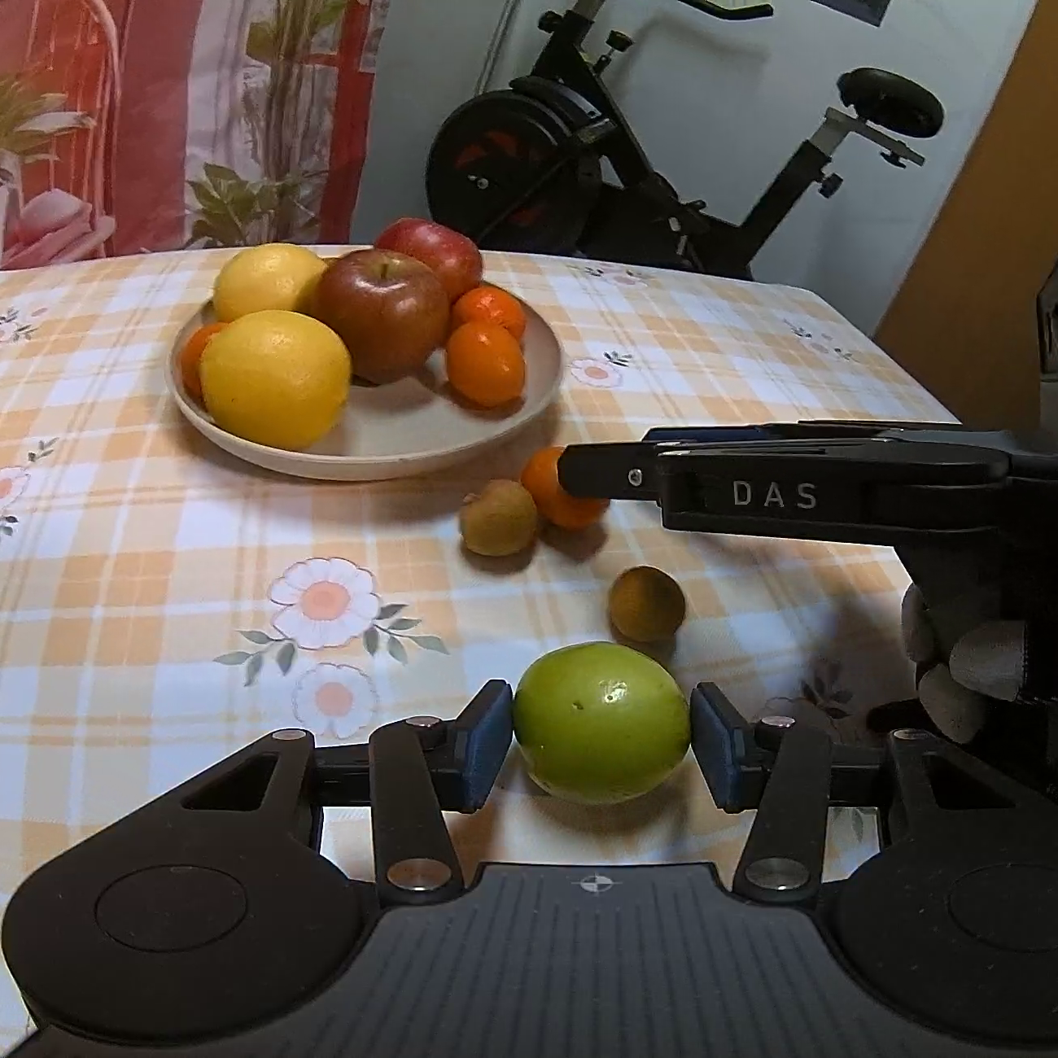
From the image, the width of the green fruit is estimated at 41mm.
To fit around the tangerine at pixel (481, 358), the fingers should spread 37mm.
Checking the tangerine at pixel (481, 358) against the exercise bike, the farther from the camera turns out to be the exercise bike.
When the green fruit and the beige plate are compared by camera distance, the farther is the beige plate.
